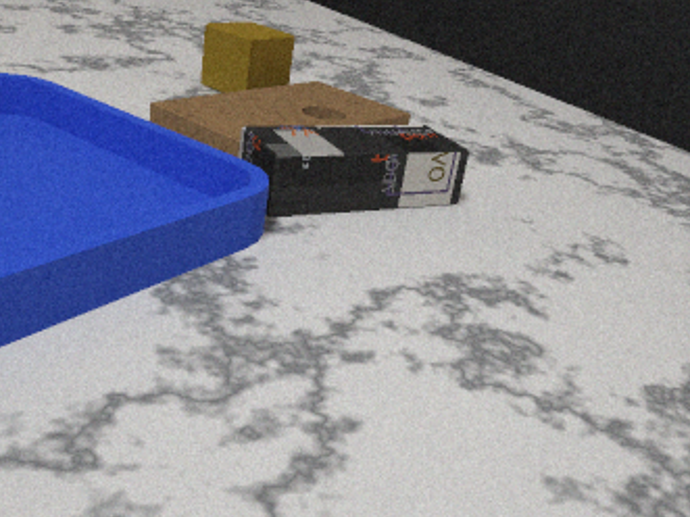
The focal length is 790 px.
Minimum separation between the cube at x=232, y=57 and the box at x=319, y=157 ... 11.6 cm
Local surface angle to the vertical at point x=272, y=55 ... 0 degrees
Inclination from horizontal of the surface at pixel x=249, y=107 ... 0 degrees
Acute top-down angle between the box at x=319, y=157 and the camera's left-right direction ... 28 degrees
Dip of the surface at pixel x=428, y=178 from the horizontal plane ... 90 degrees
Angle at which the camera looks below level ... 26 degrees
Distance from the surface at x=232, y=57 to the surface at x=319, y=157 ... 16.3 cm
